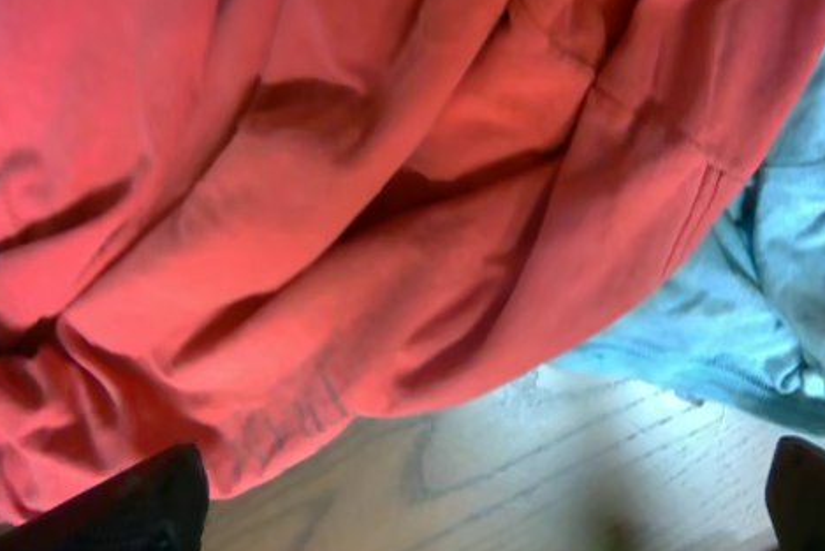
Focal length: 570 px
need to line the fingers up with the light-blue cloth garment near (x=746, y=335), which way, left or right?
Right, judging by the image.

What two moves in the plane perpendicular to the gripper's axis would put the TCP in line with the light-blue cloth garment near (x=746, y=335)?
Go 0.126 m right and 0.067 m down.

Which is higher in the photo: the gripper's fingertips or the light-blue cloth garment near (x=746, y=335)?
In the photo, the light-blue cloth garment near (x=746, y=335) appears higher than the gripper's fingertips.

